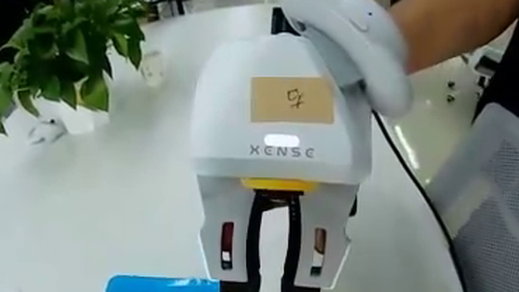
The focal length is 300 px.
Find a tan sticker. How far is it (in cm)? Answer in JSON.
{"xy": [279, 98], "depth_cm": 8.6}
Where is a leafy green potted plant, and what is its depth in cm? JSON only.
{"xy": [55, 62], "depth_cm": 40.0}
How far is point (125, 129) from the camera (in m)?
0.56
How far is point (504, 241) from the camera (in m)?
0.26
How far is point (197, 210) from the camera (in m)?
0.39
